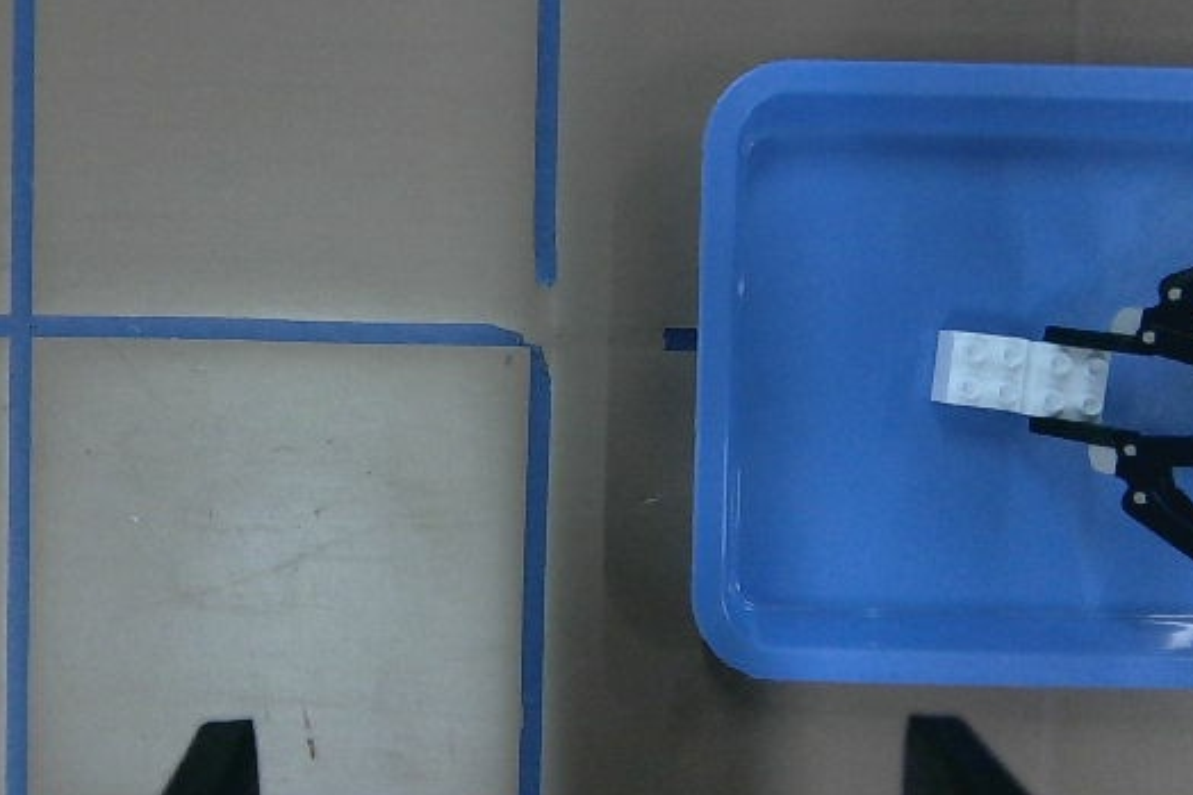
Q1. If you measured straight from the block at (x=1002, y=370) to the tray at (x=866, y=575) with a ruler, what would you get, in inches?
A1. 4.3

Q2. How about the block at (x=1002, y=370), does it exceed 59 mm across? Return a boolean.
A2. false

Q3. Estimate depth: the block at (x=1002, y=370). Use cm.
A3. 45.9

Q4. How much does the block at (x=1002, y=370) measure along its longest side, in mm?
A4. 71

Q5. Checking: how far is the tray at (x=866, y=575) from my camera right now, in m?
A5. 0.484

